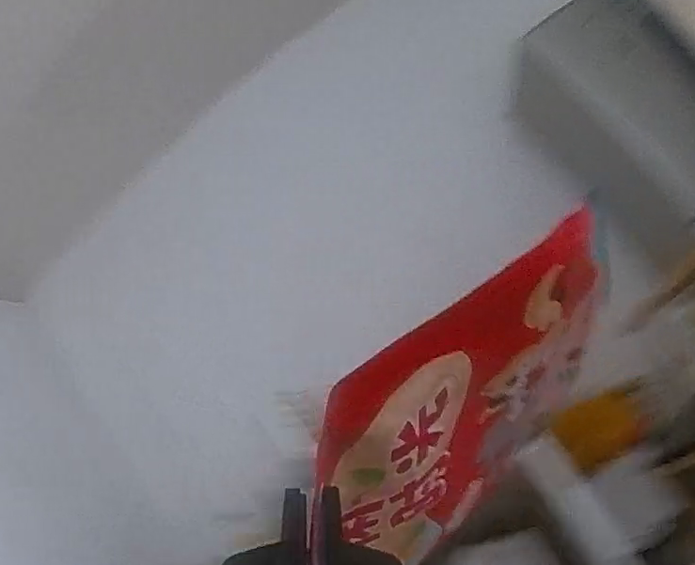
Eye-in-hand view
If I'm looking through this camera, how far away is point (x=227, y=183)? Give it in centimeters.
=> About 281.7 cm.
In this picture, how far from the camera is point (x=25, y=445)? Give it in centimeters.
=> 223.1 cm or so.
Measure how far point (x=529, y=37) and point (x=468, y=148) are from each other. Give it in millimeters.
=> I get 697 mm.
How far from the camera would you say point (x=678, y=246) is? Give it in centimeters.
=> Depth: 192.7 cm.
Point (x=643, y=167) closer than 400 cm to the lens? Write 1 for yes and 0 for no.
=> 1
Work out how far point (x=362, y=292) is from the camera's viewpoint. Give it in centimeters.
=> 254.6 cm.
